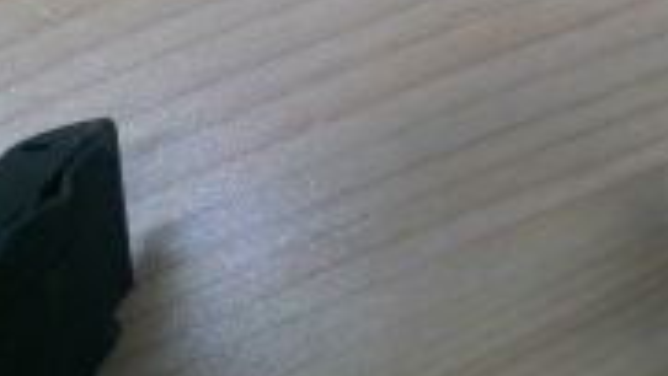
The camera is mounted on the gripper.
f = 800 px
How far into the scene is pixel (304, 178), counting from the camera? Answer in a sentence.
Answer: The distance from the camera to pixel (304, 178) is 111 mm.
what is distance of pixel (562, 79) to the camera
Answer in a sentence.
Answer: The distance between the lens and pixel (562, 79) is 117 mm.
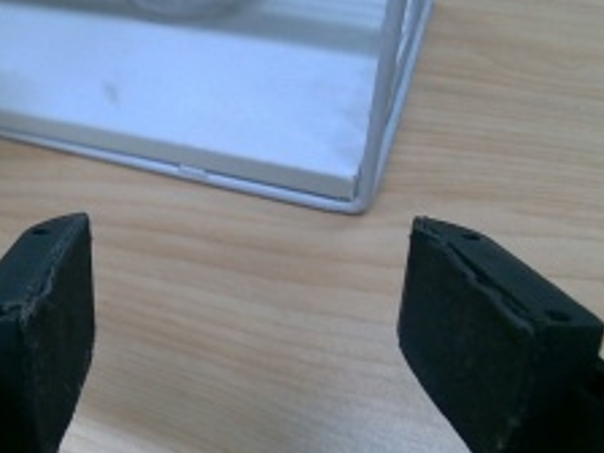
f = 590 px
How far into the scene is pixel (144, 87), counting from the camera? Answer in a sentence.
Answer: The distance from the camera to pixel (144, 87) is 215 mm.
what is distance of pixel (260, 430) to the camera
Answer in a sentence.
Answer: The distance between the lens and pixel (260, 430) is 143 mm.
